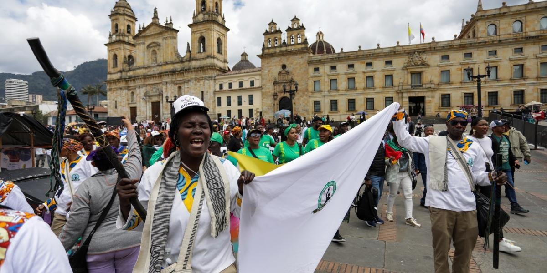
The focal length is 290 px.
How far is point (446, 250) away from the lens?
3.38 metres

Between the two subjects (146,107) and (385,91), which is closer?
(385,91)

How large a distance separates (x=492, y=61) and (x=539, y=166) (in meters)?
30.1

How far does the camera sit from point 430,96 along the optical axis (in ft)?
122

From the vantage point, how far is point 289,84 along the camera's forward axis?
139ft

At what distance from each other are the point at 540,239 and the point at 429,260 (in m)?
2.40

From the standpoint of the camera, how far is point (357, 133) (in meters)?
2.98

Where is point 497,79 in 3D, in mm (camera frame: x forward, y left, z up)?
(35094, -27257, 6890)

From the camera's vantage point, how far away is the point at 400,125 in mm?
3688

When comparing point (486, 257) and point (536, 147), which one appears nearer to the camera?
point (486, 257)

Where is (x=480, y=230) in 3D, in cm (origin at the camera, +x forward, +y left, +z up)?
(338, -242, -110)

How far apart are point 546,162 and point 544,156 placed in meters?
1.68

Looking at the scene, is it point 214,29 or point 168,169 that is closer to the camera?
point 168,169

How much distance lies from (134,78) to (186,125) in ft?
198

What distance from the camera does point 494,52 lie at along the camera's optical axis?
35094mm

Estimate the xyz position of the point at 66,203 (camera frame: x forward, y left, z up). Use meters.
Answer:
(3.18, 2.27, -0.74)

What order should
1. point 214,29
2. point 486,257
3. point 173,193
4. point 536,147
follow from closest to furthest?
point 173,193 → point 486,257 → point 536,147 → point 214,29

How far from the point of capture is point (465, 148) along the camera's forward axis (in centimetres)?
355

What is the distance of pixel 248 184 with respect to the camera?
6.56ft

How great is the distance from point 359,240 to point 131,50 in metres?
66.8

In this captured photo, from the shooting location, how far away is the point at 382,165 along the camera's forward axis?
588cm

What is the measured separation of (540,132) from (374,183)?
15855 millimetres

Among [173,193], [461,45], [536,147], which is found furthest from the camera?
[461,45]
